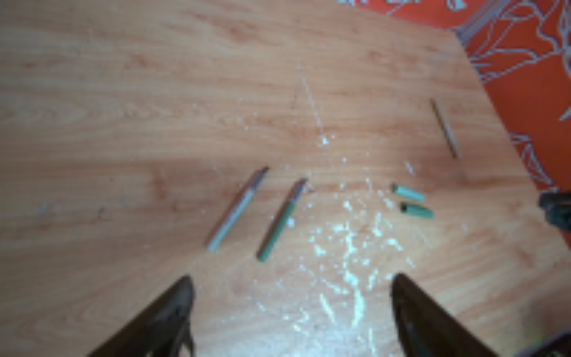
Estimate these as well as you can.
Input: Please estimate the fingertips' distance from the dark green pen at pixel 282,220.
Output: about 171 mm
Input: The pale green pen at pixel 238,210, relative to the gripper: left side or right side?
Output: left
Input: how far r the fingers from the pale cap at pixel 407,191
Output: about 317 mm
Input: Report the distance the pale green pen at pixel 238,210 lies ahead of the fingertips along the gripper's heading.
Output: about 143 mm
